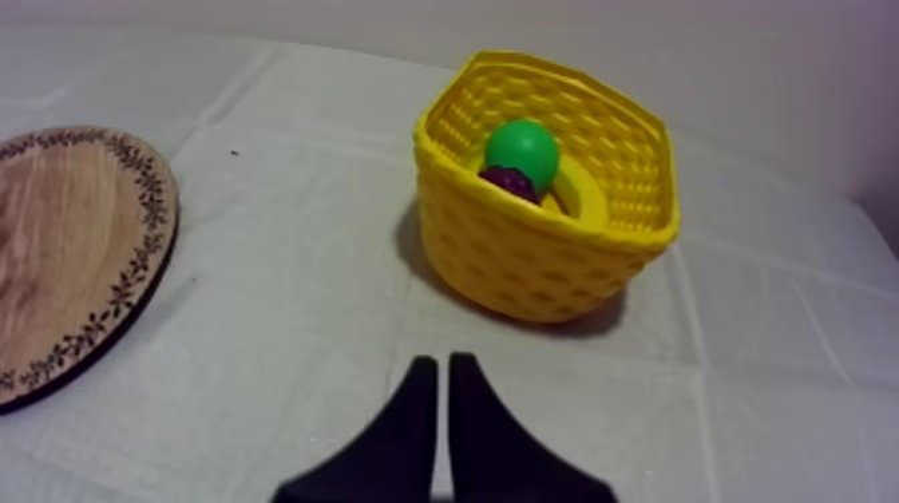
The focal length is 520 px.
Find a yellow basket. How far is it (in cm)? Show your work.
Position in the image: (542, 248)
Edge pixels: (417, 124), (654, 259)
Apparent span = sqrt((654 - 417)^2 + (259 - 124)^2) = 273 px
Actual span: about 16.3 cm
Depth = focal length * actual span / apparent span = 520 * 16.3 / 273 = 31.0 cm
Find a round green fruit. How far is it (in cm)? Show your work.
Position in the image: (519, 151)
Edge pixels: (493, 134), (557, 168)
Apparent span = sqrt((557 - 493)^2 + (168 - 134)^2) = 72 px
Actual span: about 5.9 cm
Depth = focal length * actual span / apparent span = 520 * 5.9 / 72 = 42.6 cm
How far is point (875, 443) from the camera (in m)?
0.340
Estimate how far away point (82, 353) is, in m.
0.243
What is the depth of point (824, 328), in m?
0.435
